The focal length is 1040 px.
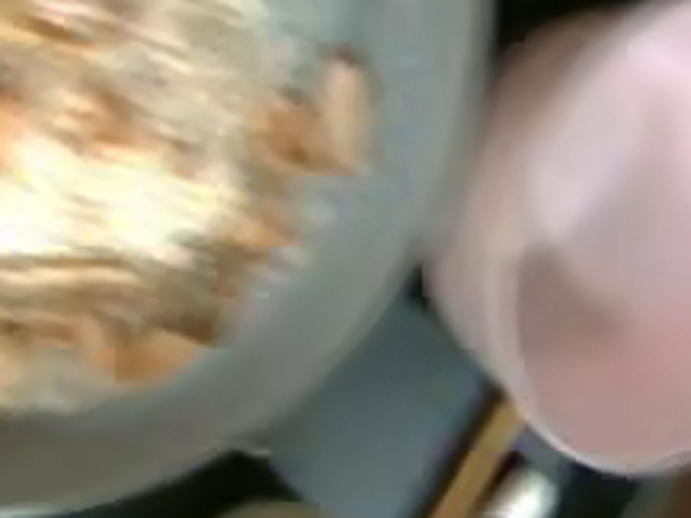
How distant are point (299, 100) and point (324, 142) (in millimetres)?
13

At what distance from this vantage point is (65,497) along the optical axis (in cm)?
21.9

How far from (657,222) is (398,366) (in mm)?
88

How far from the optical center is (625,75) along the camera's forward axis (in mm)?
295

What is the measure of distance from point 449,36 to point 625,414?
113 mm

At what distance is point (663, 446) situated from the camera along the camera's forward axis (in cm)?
28.1

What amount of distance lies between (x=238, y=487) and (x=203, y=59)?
0.120 meters

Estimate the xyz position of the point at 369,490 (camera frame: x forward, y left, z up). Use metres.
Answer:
(0.301, -0.006, -0.065)

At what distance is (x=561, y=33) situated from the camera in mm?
258

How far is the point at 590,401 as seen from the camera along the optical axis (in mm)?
283

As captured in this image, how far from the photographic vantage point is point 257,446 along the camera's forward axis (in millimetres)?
271

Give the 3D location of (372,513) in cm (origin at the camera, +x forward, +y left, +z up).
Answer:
(30.5, -0.7, -7.3)

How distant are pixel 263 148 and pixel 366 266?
0.134 ft

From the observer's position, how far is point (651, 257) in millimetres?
314

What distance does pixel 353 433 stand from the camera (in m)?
0.290

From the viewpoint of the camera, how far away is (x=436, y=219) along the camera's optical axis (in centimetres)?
25.3

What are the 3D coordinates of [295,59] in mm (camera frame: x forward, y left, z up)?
(231, 12, 45)
